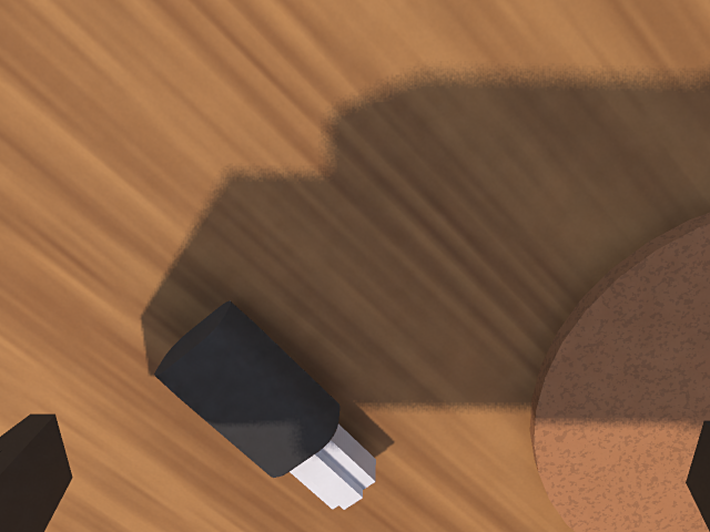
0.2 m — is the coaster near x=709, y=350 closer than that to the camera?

Yes.

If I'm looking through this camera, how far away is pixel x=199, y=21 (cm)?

I'd say 10 cm.

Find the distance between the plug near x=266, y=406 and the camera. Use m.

Estimated at 0.12 m.

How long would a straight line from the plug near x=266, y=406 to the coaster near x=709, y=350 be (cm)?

About 9 cm, straight-line.

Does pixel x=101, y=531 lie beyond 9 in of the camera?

No.

